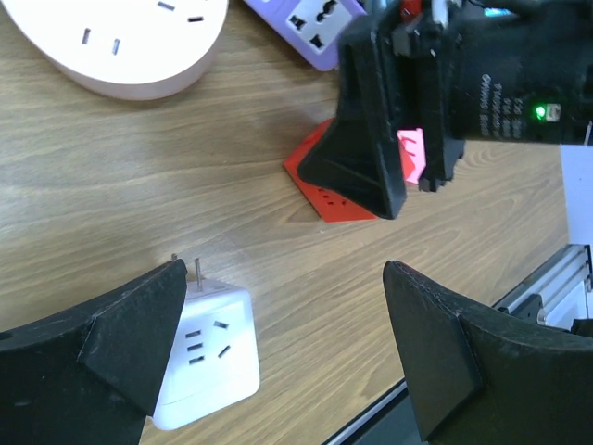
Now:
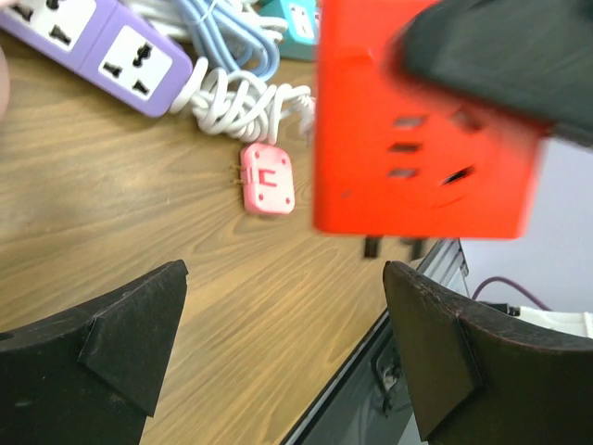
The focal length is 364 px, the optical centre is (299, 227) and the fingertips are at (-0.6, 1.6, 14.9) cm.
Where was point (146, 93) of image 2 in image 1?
[320, 47]
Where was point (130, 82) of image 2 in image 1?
[309, 35]
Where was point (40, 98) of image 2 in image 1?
[233, 45]
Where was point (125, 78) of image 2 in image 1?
[306, 31]
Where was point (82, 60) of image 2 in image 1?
[274, 11]
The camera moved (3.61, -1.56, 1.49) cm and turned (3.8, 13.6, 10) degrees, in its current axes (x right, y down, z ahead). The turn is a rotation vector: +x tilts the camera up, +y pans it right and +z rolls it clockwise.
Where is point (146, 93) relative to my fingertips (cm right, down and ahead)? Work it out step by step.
Match in image 1: (320, 47)
Lens distortion: small
Without the rotation = (320, 47) rotated by (-3.8, -13.6, -10) degrees = (204, 79)
Shift in x = 204 - 146 = 58 px
Pixels from centre = 204 - 299 = -95 px
Depth = (focal length * move right - pixels from centre * move ahead) / shift = (364 * 3.61 - (-95) * 1.49) / 58 = (1314.04 - (-141.55)) / 58 = 1455.59 / 58 = 25.1 cm
Right of the camera = (x - centre x) * depth / focal length = (146 - 299) * 25.1 / 364 = -10.6 cm
Down from the camera = (y - centre y) * depth / focal length = (93 - 227) * 25.1 / 364 = -9.2 cm
Offset = (right, down, depth) - fingertips = (-10.6, -9.2, 25.1) - (-0.6, 1.6, 14.9) = (-10.0, -10.8, 10.2) cm
Between the fingers? no
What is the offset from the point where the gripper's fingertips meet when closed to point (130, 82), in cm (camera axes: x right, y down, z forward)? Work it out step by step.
Match in image 1: (309, 35)
Lens distortion: small
Without the rotation = (309, 35) rotated by (-3.8, -13.6, -10) degrees = (191, 68)
Shift in x = 191 - 130 = 61 px
Pixels from centre = 191 - 299 = -108 px
Depth = (focal length * move right - pixels from centre * move ahead) / shift = (364 * 3.61 - (-108) * 1.49) / 61 = (1314.04 - (-160.92)) / 61 = 1474.96 / 61 = 24.2 cm
Right of the camera: about -11.3 cm
Down from the camera: about -9.8 cm
Offset = (right, down, depth) - fingertips = (-11.3, -9.8, 24.2) - (-0.6, 1.6, 14.9) = (-10.7, -11.4, 9.3) cm
Between the fingers? no
